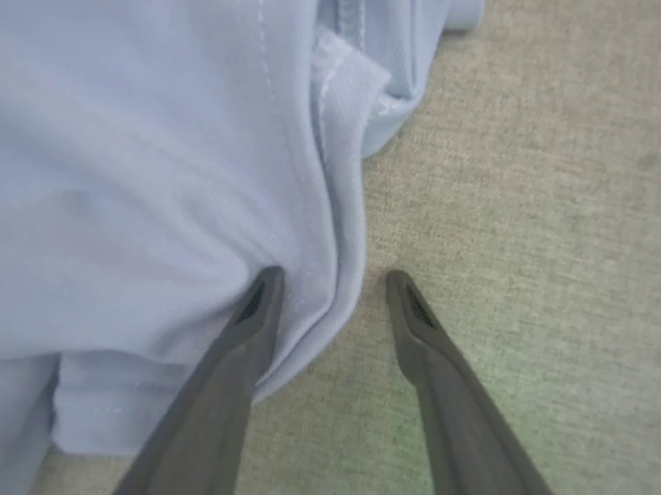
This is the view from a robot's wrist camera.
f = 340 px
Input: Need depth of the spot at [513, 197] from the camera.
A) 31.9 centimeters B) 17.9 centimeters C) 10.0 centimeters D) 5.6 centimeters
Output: C) 10.0 centimeters
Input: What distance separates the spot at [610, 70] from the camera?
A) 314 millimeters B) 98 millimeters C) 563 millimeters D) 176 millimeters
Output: B) 98 millimeters
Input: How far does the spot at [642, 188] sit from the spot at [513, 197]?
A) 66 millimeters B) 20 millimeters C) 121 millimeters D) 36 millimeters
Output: D) 36 millimeters
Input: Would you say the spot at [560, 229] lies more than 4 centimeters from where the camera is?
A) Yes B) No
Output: A) Yes
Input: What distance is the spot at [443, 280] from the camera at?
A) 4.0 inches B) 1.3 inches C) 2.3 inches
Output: A) 4.0 inches
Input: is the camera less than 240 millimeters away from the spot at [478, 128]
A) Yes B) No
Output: A) Yes
